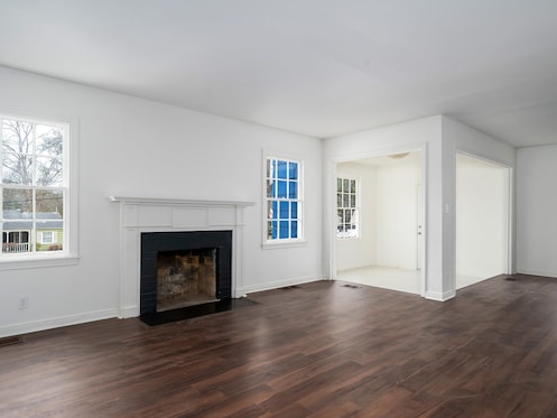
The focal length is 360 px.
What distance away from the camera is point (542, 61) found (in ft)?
10.7

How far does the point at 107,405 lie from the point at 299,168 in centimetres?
488

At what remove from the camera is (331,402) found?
7.80ft

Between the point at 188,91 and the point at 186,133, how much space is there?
2.73ft

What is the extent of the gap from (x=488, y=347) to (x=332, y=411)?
1935mm

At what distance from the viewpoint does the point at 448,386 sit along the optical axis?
8.45 feet

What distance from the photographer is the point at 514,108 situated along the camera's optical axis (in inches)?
187

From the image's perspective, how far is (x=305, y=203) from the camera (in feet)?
21.6

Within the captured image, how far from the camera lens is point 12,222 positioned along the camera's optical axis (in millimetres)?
3883

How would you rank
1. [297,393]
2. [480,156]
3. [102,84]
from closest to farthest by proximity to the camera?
[297,393], [102,84], [480,156]

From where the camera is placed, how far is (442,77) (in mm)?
3731

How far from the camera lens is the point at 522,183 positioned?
743 cm

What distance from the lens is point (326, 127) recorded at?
591cm

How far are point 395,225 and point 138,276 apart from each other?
20.0 ft

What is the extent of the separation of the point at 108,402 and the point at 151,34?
2782 mm

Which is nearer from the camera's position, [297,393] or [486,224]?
[297,393]

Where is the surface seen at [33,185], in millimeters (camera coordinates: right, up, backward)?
(-2616, 251, -3980)

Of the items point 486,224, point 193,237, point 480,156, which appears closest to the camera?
point 193,237

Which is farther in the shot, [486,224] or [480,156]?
[486,224]

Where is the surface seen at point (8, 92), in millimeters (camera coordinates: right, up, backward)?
(-2741, 1187, -3806)

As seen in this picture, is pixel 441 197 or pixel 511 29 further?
pixel 441 197

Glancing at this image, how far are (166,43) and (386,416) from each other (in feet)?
10.9

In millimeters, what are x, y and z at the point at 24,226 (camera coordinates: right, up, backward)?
(-2695, -192, -3960)
